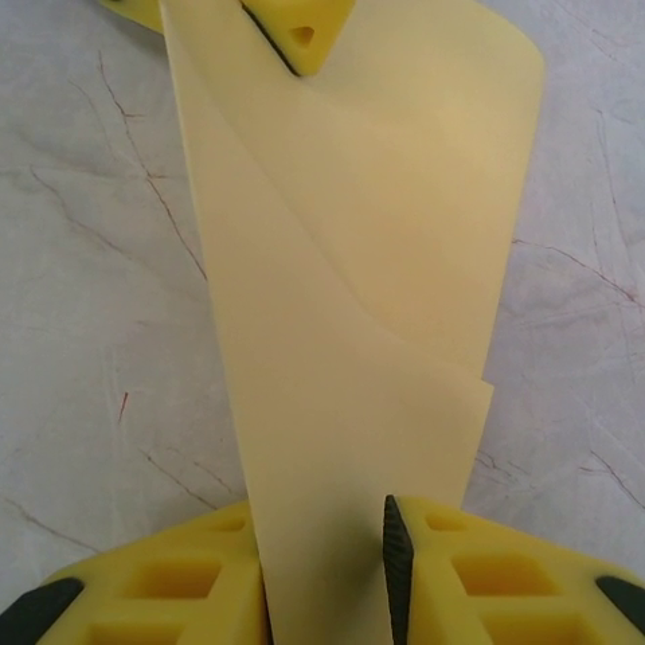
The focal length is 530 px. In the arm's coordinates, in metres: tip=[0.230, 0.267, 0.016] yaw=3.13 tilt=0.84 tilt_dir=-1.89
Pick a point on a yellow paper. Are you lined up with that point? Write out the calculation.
Yellow paper: pixel (358, 187)
Going straight down, the gripper lands at: (338, 523)
Offset right in the image: about 0.006 m
Offset up in the image: about 0.070 m
Image right, in the arm's axes = (cos(yaw), sin(yaw)) = (cos(3.13), sin(3.13)) = (-1.000, 0.012)
Image up, in the arm's axes = (-sin(yaw), cos(yaw)) = (-0.012, -1.000)
Move = offset right * image right + offset up * image up = 0.006 * (-1.000, 0.012) + 0.070 * (-0.012, -1.000) = (-0.007, -0.070) m
Goal = tip + move = (0.230, 0.267) + (-0.007, -0.070) = (0.223, 0.197) m
Length of the move = sqrt((-0.007)^2 + (-0.070)^2) = 0.070 m
Lined up (within 0.02 m)? 0.070 >= 0.02, so no
